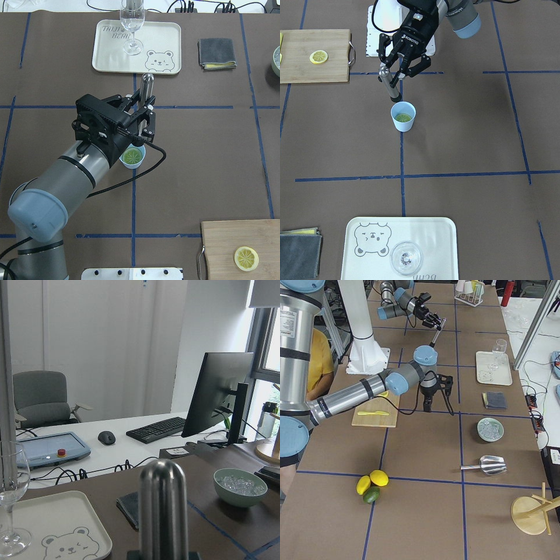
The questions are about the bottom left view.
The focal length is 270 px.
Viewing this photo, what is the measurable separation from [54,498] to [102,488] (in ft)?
0.408

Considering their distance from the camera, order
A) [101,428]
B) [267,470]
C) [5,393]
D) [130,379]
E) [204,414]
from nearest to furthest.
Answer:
[5,393] < [267,470] < [204,414] < [101,428] < [130,379]

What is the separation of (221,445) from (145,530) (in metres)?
1.185

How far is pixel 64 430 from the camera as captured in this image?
4.388 ft

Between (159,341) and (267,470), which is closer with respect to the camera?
(267,470)

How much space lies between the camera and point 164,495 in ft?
0.357

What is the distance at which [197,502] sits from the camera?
0.689 m

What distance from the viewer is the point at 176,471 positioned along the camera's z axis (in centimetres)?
11.5

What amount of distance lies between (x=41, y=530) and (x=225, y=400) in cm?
88.5

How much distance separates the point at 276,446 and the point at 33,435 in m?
1.011

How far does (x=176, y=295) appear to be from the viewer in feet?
7.088

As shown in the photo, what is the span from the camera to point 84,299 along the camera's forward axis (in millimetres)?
2359

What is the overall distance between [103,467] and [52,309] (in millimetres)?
1756

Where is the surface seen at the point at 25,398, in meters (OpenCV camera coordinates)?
(-0.845, -0.157, 2.016)

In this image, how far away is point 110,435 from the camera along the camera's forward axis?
4.100 feet

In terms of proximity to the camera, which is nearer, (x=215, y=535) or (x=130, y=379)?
(x=215, y=535)

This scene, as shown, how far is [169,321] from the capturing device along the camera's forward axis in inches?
88.64

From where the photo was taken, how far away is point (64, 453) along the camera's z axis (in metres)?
1.018

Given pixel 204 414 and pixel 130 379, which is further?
pixel 130 379

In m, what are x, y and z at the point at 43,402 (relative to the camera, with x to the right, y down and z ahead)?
(-0.749, -0.133, 2.108)

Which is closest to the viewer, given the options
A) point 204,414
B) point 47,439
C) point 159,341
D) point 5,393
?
point 5,393

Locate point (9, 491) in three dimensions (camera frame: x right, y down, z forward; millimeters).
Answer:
(-218, 120, 456)

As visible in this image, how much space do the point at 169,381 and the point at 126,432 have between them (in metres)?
1.099
